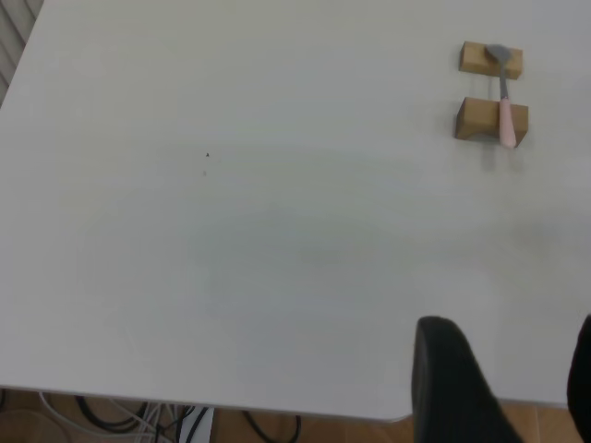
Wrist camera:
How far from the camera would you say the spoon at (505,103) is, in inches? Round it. 21
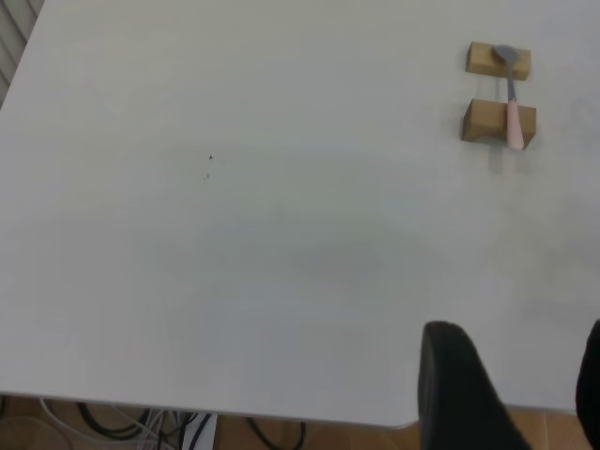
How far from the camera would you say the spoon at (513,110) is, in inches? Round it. 21
